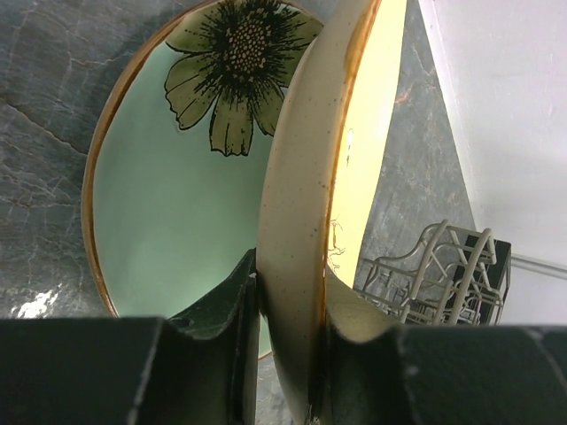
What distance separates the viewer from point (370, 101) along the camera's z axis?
0.694 ft

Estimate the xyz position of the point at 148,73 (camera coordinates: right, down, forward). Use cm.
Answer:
(-5.0, -5.1, 12.4)

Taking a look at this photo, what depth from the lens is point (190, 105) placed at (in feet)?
0.50

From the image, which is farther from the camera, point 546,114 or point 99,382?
point 546,114

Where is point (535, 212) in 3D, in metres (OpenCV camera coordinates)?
(0.489, -0.002, 0.679)

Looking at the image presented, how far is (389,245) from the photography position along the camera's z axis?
15.38 inches

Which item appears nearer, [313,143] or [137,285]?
[313,143]

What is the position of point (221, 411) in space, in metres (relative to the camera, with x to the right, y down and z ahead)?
(-0.014, 0.040, 0.070)

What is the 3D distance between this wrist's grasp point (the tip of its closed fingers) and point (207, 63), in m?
0.09

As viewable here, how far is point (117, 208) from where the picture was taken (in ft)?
0.42

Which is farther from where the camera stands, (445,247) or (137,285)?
(445,247)

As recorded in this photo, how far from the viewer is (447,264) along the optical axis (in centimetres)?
61.7

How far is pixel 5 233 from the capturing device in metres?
0.12

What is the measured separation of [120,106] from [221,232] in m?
0.09

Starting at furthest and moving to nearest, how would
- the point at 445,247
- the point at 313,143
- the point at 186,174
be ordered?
the point at 445,247
the point at 186,174
the point at 313,143

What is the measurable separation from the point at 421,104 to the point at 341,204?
0.22m

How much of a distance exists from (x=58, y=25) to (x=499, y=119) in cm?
51.0

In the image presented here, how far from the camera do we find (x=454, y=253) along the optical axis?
0.65 metres

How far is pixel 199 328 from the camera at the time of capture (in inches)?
2.75

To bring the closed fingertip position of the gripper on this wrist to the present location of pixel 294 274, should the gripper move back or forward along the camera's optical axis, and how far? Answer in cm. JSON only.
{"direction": "back", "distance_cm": 5.2}

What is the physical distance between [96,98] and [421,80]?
0.33 m

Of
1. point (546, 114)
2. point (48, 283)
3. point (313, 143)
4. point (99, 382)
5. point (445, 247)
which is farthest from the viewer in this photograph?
point (445, 247)

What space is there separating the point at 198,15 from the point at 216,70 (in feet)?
0.09

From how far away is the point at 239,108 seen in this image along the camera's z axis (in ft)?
0.57

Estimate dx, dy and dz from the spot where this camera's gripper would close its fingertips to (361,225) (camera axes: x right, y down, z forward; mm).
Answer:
(53, -10, 99)

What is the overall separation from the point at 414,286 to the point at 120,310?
0.740ft

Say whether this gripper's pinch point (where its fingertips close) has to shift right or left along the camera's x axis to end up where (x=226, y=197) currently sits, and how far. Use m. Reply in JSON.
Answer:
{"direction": "left", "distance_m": 0.031}
